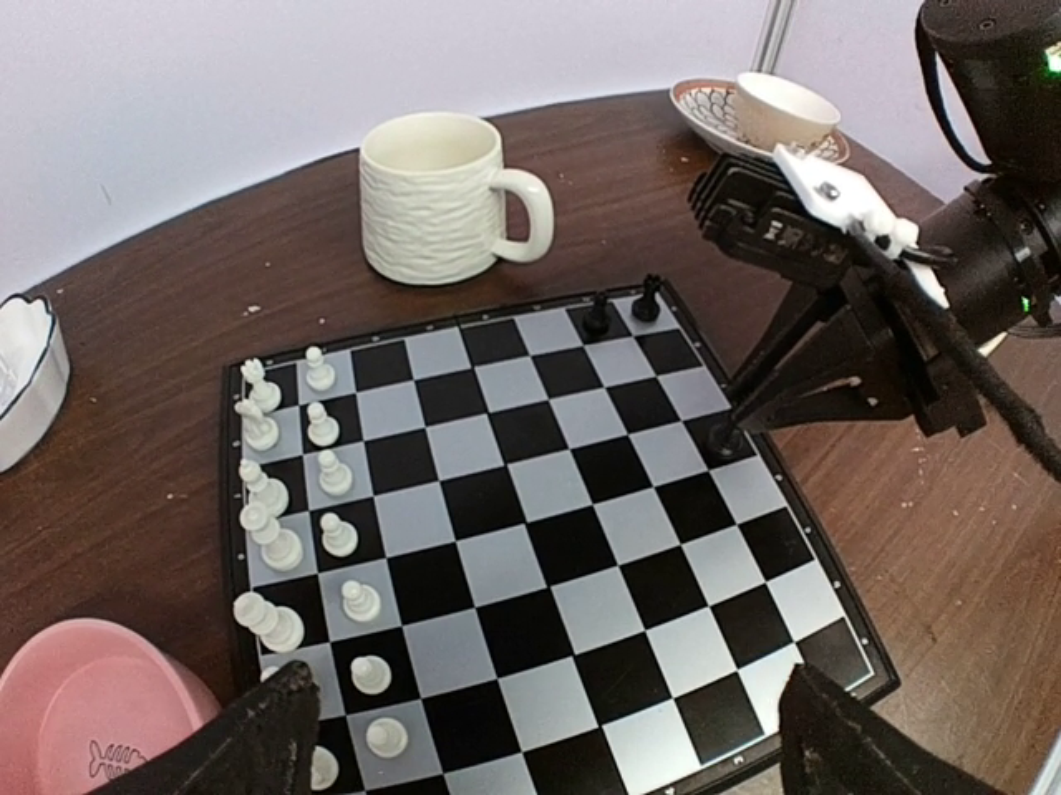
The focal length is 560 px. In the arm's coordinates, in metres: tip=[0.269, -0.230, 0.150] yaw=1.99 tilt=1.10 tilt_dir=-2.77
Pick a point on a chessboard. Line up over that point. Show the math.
Chessboard: pixel (602, 595)
Spot straight below the gripper: (526, 747)
Gap right in the image ≈ 0.031 m
Gap up in the image ≈ 0.065 m
Image right, in the arm's axes = (cos(yaw), sin(yaw)) = (cos(1.99), sin(1.99)) = (-0.407, 0.913)
Image up, in the arm's axes = (-sin(yaw), cos(yaw)) = (-0.913, -0.407)
Move = gap right · image right + gap up · image up = 0.031 · (-0.407, 0.913) + 0.065 · (-0.913, -0.407) = (-0.072, 0.002) m
Target = tip + move = (0.269, -0.230) + (-0.072, 0.002) = (0.197, -0.228) m
Length of the move = √((-0.072)² + 0.002²) = 0.072 m
Lined up before the move (within 0.02 m)? 0.072 ≥ 0.02, so no
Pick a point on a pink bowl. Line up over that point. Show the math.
Pink bowl: pixel (105, 703)
Spot straight below the gripper: (526, 747)
Gap right in the image ≈ -0.193 m
Gap up in the image ≈ -0.011 m, ignoring height (the point only appears above the landing spot because of the viewpoint)
Image right, in the arm's axes = (cos(yaw), sin(yaw)) = (cos(1.99), sin(1.99)) = (-0.407, 0.913)
Image up, in the arm's axes = (-sin(yaw), cos(yaw)) = (-0.913, -0.407)
Move = gap right · image right + gap up · image up = -0.193 · (-0.407, 0.913) + (-0.011) · (-0.913, -0.407) = (0.089, -0.172) m
Target = tip + move = (0.269, -0.230) + (0.089, -0.172) = (0.358, -0.402) m
Length of the move = √(0.089² + (-0.172)²) = 0.194 m
Lined up before the move (within 0.02 m)? 0.194 ≥ 0.02, so no
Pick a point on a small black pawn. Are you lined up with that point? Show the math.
Small black pawn: pixel (647, 307)
Spot straight below the gripper: (526, 747)
Gap right in the image ≈ 0.066 m
Gap up in the image ≈ 0.237 m
Image right, in the arm's axes = (cos(yaw), sin(yaw)) = (cos(1.99), sin(1.99)) = (-0.407, 0.913)
Image up, in the arm's axes = (-sin(yaw), cos(yaw)) = (-0.913, -0.407)
Move = gap right · image right + gap up · image up = 0.066 · (-0.407, 0.913) + 0.237 · (-0.913, -0.407) = (-0.243, -0.036) m
Target = tip + move = (0.269, -0.230) + (-0.243, -0.036) = (0.026, -0.266) m
Length of the move = √((-0.243)² + (-0.036)²) = 0.246 m
Lined up (within 0.02 m)? 0.246 ≥ 0.02, so no
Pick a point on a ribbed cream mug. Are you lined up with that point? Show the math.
Ribbed cream mug: pixel (436, 181)
Spot straight below the gripper: (526, 747)
Gap right in the image ≈ -0.061 m
Gap up in the image ≈ 0.270 m
Image right, in the arm's axes = (cos(yaw), sin(yaw)) = (cos(1.99), sin(1.99)) = (-0.407, 0.913)
Image up, in the arm's axes = (-sin(yaw), cos(yaw)) = (-0.913, -0.407)
Move = gap right · image right + gap up · image up = -0.061 · (-0.407, 0.913) + 0.270 · (-0.913, -0.407) = (-0.222, -0.166) m
Target = tip + move = (0.269, -0.230) + (-0.222, -0.166) = (0.047, -0.396) m
Length of the move = √((-0.222)² + (-0.166)²) = 0.277 m
Lined up (within 0.02 m)? 0.277 ≥ 0.02, so no
